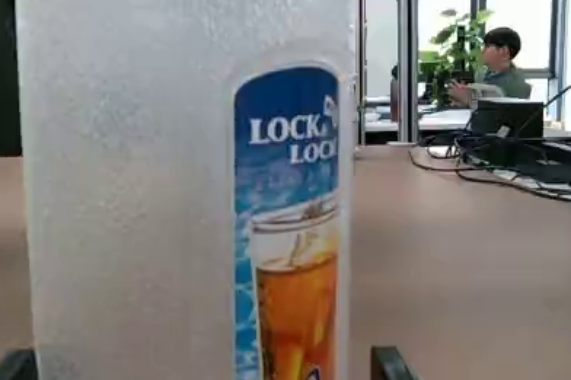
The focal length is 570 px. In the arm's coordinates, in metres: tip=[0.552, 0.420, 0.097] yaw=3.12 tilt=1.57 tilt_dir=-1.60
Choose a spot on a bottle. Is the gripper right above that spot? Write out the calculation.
Bottle: pixel (174, 182)
Going straight down, the gripper lands: below the picture
Error right in the picture ≈ -0.004 m
Error up in the picture ≈ -0.031 m, ignoring height (the point only appears above the landing spot because of the viewpoint)
Picture right, in the arm's axes = (cos(yaw), sin(yaw)) = (cos(3.12), sin(3.12)) = (-1.000, 0.022)
Picture up, in the arm's axes = (-sin(yaw), cos(yaw)) = (-0.022, -1.000)
Move = error right × picture right + error up × picture up = -0.004 × (-1.000, 0.022) + (-0.031) × (-0.022, -1.000) = (0.005, 0.031) m
Target = tip + move = (0.552, 0.420) + (0.005, 0.031) = (0.557, 0.451) m
Distance to move = √(0.005² + 0.031²) = 0.031 m
Lined up (within 0.02 m)? 0.031 ≥ 0.02, so no
